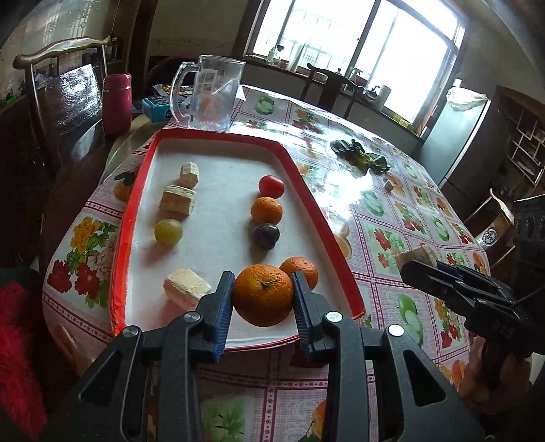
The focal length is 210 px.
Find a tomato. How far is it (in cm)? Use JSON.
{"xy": [271, 186], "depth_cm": 25.9}
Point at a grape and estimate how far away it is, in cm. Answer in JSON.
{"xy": [167, 231], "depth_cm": 17.3}
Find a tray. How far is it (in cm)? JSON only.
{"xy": [214, 244], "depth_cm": 20.4}
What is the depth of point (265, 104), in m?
0.483
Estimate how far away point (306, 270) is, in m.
0.174
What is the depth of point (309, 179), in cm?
35.0
